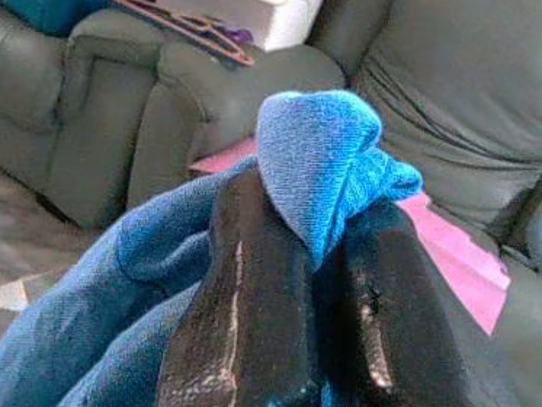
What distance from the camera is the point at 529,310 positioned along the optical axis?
3.367 ft

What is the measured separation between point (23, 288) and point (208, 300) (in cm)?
117.8

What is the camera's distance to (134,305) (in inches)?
4.83

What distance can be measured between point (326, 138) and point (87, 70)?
45.50 inches

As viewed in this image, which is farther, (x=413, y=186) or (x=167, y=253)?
(x=167, y=253)

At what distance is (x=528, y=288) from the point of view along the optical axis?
3.599 feet

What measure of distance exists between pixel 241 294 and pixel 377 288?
0.015m

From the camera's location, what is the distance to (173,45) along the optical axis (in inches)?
42.87

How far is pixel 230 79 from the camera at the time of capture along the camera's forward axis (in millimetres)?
1077

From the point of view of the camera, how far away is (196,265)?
11.6 cm

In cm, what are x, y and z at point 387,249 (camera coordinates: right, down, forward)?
(1.4, 0.6, 7.2)

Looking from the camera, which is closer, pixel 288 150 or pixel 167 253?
pixel 288 150

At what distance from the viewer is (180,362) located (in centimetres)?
6.5

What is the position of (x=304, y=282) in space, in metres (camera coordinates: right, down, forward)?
(0.004, 0.009, 0.069)

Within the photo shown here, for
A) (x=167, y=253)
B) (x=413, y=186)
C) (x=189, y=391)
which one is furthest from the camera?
(x=167, y=253)

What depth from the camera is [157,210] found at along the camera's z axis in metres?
0.121

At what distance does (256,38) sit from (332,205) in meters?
1.173
